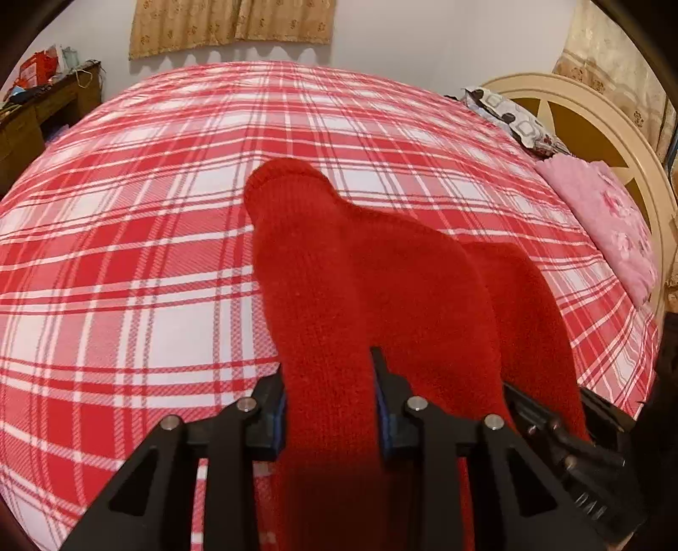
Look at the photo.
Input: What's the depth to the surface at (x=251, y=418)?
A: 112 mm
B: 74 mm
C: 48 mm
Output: B: 74 mm
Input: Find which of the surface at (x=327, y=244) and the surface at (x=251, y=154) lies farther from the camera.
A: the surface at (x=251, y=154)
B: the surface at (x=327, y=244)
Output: A: the surface at (x=251, y=154)
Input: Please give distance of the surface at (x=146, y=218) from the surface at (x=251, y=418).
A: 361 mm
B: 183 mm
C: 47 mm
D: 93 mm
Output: B: 183 mm
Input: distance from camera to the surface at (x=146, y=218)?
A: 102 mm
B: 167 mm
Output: B: 167 mm
